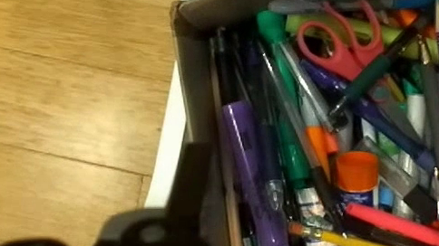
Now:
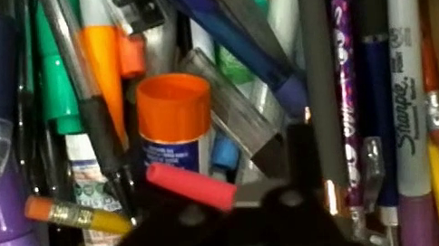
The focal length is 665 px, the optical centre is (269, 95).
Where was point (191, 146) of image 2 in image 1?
[369, 192]
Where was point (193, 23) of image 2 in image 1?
[363, 120]
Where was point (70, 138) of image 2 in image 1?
[300, 190]
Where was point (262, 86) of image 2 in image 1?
[406, 156]
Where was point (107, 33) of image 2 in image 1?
[318, 129]
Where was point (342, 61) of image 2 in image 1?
out of view
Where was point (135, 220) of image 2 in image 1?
[345, 235]
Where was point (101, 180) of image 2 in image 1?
[319, 213]
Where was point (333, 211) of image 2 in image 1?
out of view
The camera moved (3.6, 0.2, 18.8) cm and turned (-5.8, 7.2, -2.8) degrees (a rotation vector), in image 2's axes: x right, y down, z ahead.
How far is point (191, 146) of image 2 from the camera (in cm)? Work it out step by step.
In image 1: (369, 192)
Lens distortion: small
Without the rotation = (369, 192) rotated by (5.8, -7.2, 2.8) degrees = (281, 126)
Shift in x = 281 - 191 = 90 px
Pixels from centre = 281 - 269 = 12 px
Depth = (focal length * move right - pixels from centre * move ahead) / shift = (665 * 3.6 - 12 * 18.8) / 90 = (2394 - 225.6) / 90 = 2168.4 / 90 = 24.1 cm
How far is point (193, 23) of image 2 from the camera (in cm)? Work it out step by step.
In image 1: (363, 120)
Lens distortion: small
Without the rotation = (363, 120) rotated by (5.8, -7.2, 2.8) degrees = (279, 55)
Shift in x = 279 - 193 = 86 px
Pixels from centre = 279 - 269 = 10 px
Depth = (focal length * move right - pixels from centre * move ahead) / shift = (665 * 3.6 - 10 * 18.8) / 86 = (2394 - 188) / 86 = 2206 / 86 = 25.7 cm
